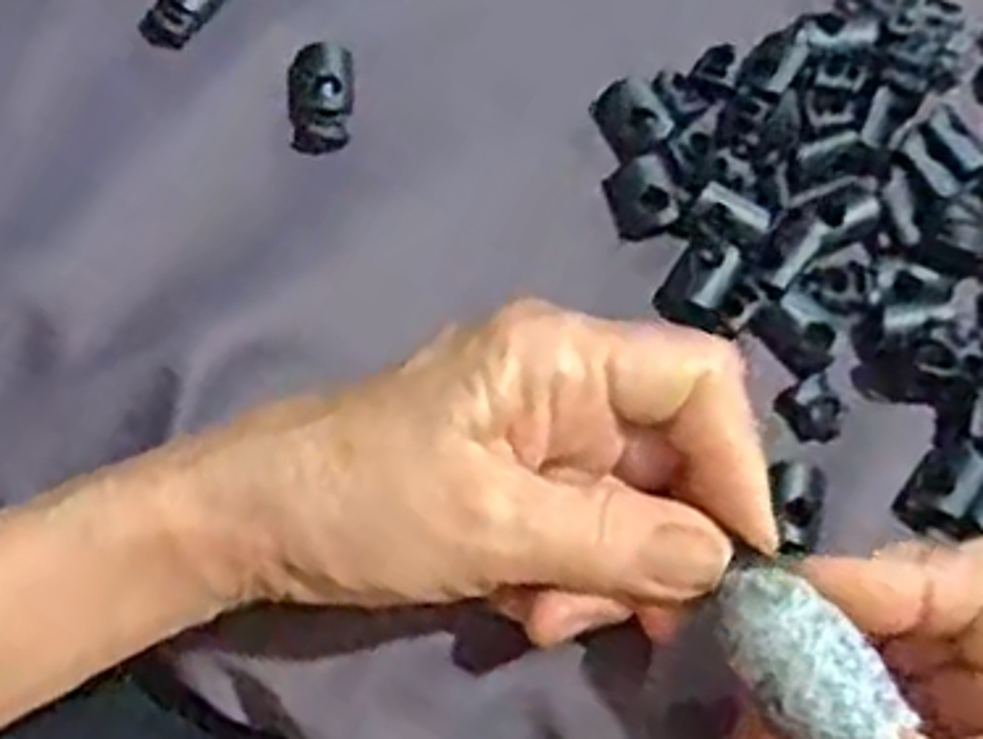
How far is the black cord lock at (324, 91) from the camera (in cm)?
39.3
